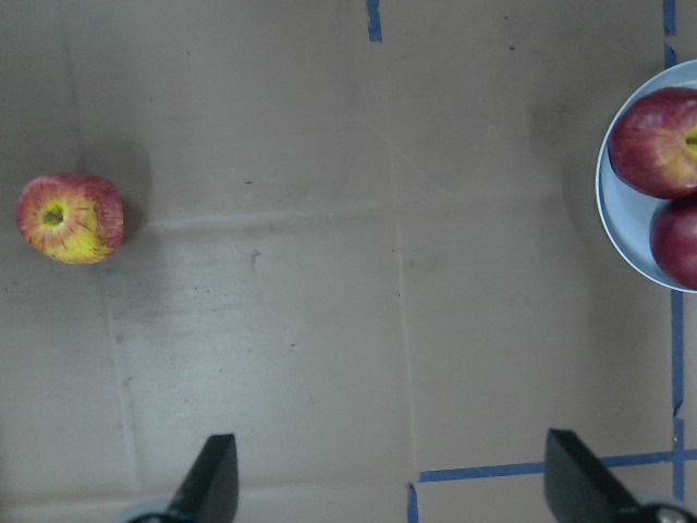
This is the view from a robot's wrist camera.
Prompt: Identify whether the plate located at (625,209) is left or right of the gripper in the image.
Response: Right.

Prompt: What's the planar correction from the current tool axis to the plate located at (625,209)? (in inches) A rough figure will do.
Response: 8 in to the right, 3 in up.

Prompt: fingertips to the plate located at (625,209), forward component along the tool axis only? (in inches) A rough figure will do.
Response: ~10 in.

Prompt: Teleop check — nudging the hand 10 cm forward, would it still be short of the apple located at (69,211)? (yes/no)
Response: Yes.

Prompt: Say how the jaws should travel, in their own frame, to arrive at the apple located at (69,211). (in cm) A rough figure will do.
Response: 21 cm to the left, 8 cm up, 21 cm forward.

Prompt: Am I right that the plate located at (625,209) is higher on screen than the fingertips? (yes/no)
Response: Yes.

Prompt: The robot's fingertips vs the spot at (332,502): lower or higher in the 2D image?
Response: Higher.

